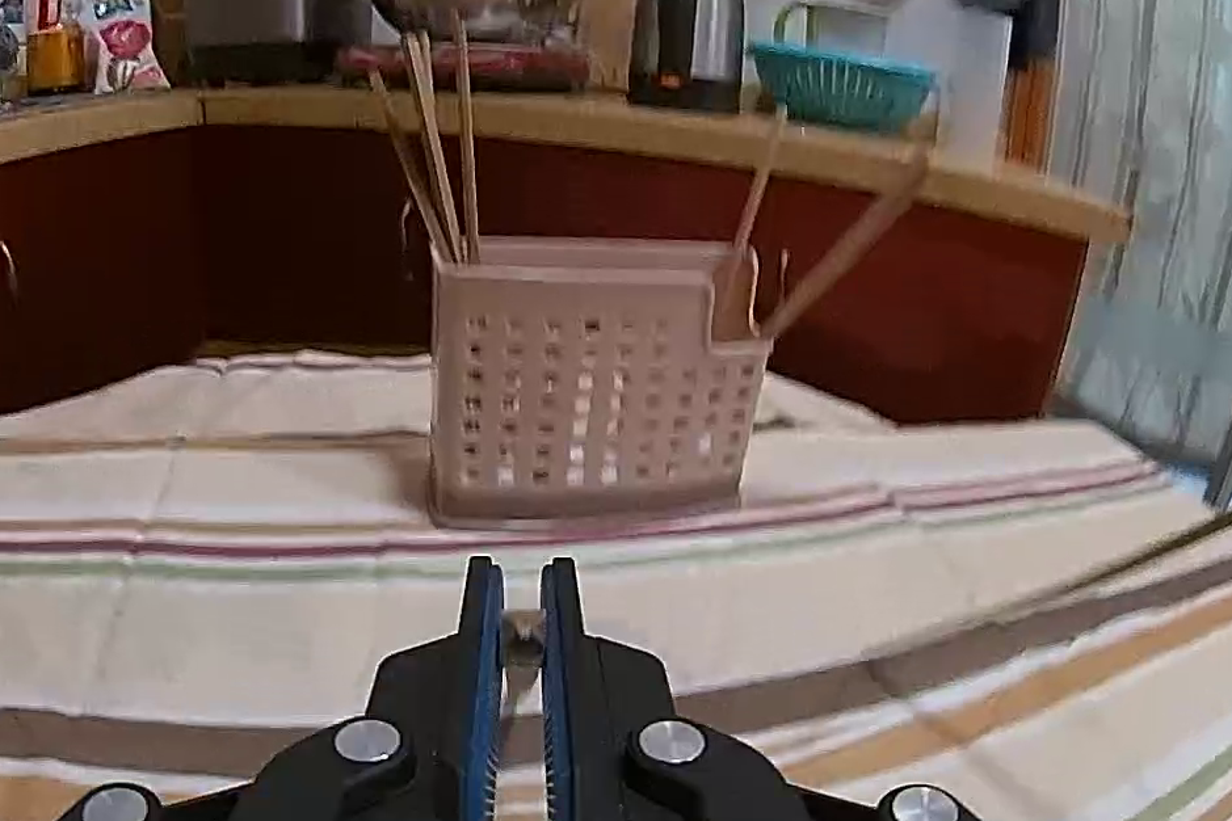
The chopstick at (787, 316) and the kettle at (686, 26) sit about 62.0 cm from each other.
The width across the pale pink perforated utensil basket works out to 18.0 cm.
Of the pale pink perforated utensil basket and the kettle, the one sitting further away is the kettle.
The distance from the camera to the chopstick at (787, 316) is 42.8 cm.
